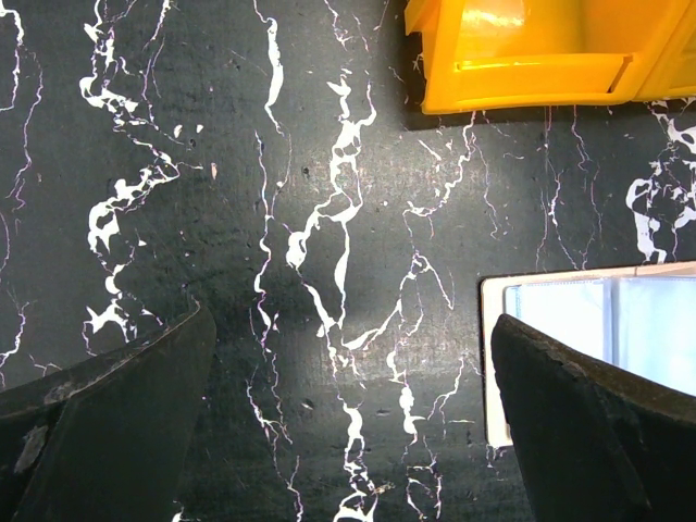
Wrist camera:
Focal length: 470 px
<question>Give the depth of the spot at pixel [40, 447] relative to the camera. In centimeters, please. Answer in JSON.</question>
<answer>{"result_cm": 7.0}</answer>
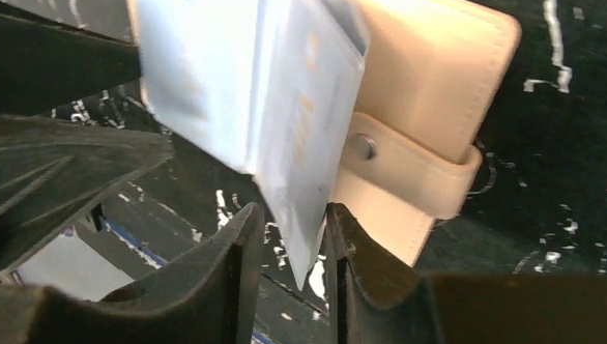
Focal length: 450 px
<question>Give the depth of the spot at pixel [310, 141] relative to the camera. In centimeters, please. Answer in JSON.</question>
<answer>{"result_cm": 14.6}</answer>
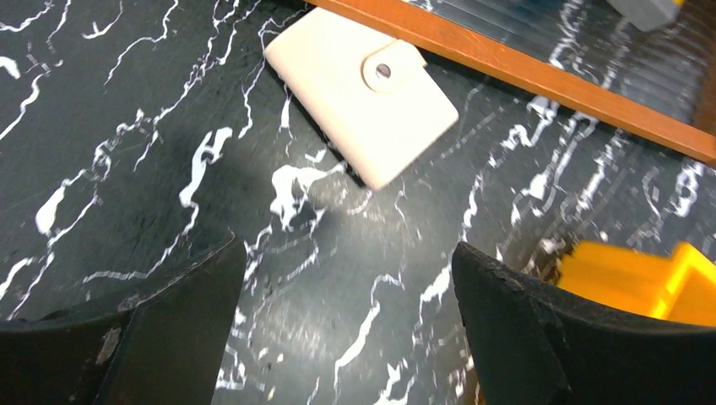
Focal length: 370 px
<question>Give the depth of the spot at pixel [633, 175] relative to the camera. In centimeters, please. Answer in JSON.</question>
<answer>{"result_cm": 30.3}</answer>
